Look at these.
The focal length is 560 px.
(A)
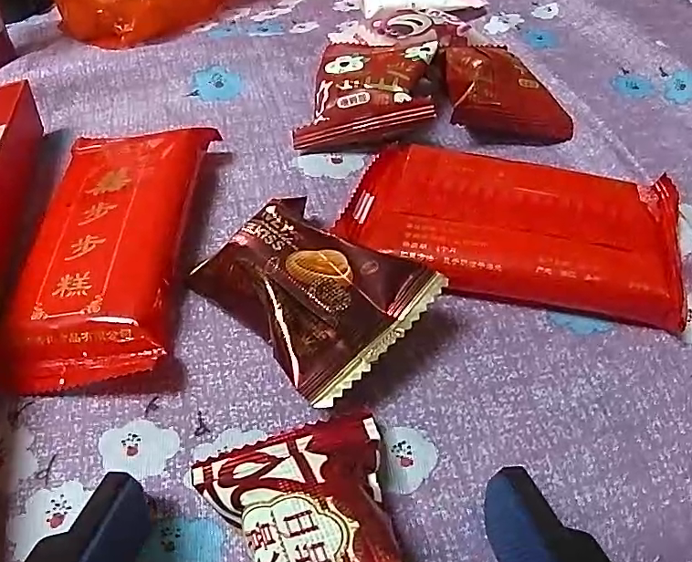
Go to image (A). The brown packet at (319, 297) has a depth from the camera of 13.7 centimetres.
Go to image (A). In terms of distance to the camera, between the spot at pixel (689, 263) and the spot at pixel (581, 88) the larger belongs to the spot at pixel (581, 88).
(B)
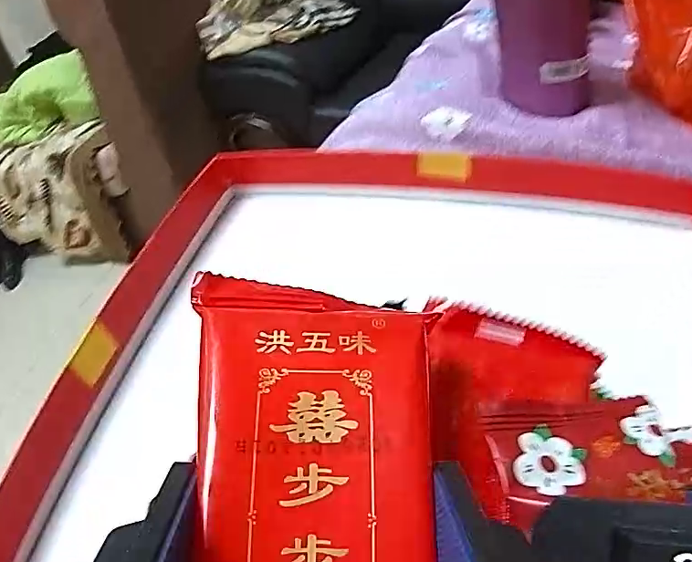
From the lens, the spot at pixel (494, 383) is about 15.3 centimetres away.
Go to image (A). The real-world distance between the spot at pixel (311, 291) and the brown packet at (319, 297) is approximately 0.3 centimetres.
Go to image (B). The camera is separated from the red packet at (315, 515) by 10.3 centimetres.
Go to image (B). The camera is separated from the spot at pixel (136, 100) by 117.4 centimetres.
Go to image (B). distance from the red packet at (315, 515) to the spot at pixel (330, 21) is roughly 135.6 centimetres
